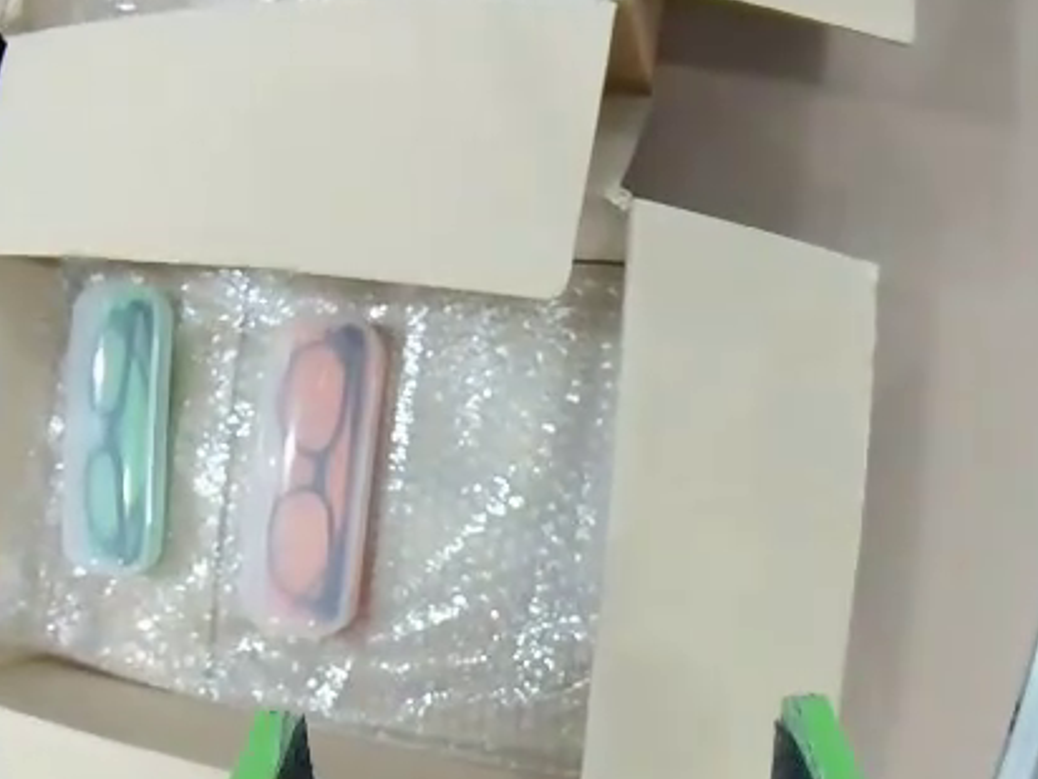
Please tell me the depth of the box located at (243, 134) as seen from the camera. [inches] 15 inches.
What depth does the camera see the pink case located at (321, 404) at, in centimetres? 47 centimetres.
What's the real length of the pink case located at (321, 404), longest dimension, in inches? 7 inches.
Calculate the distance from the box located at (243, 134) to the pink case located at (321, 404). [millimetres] 149 millimetres.
